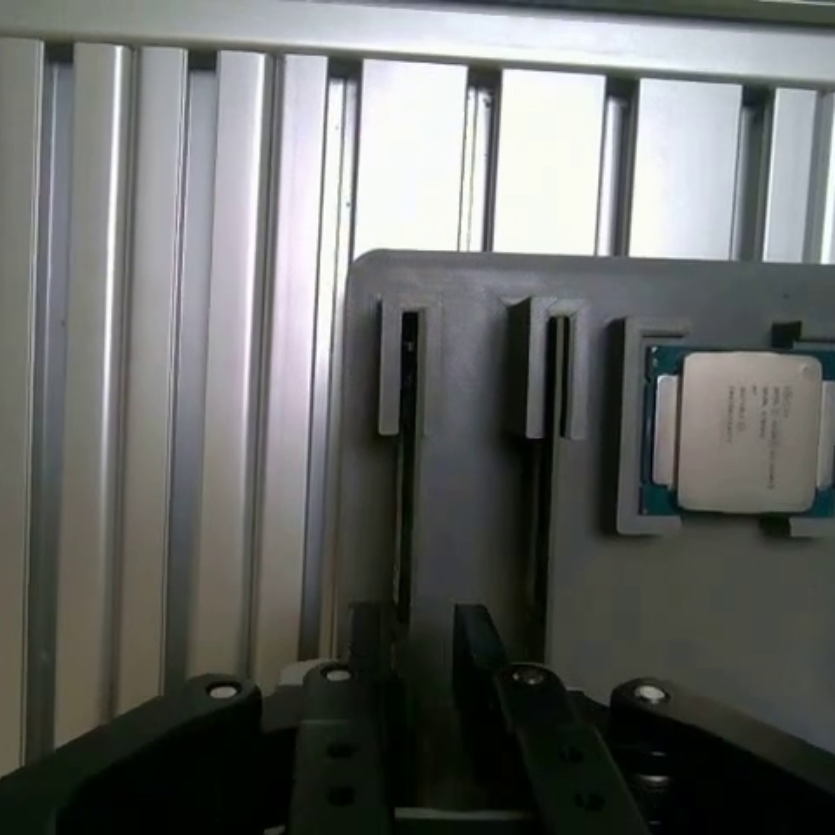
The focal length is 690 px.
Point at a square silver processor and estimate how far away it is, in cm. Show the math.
Location: (750, 456)
Opposite edges: (657, 427), (824, 437)
Apparent span = sqrt((824 - 657)^2 + (437 - 427)^2) = 167 px
Physical span: about 4.5 cm
Distance = focal length * physical span / apparent span = 690 * 4.5 / 167 = 18.6 cm
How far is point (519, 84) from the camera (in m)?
0.194
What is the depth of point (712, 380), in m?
0.177
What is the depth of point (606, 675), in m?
0.193
